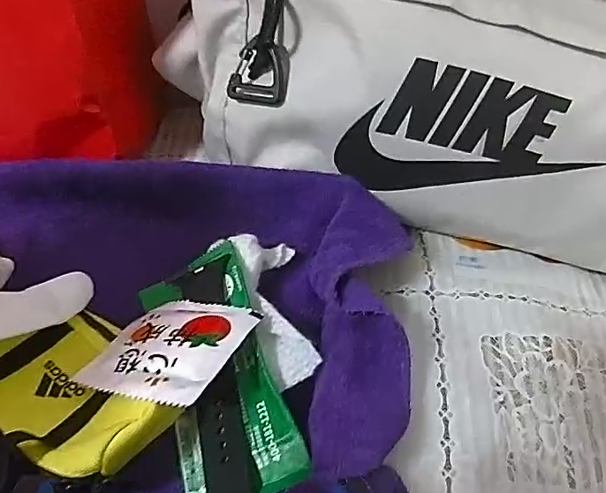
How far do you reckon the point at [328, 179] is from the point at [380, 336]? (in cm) 9.8 cm
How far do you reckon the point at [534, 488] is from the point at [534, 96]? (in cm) 18.0 cm
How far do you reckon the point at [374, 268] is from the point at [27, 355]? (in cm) 18.1 cm
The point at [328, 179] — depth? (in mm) 286 mm
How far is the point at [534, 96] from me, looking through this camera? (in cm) 24.7 cm
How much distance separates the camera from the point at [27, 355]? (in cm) 22.1 cm
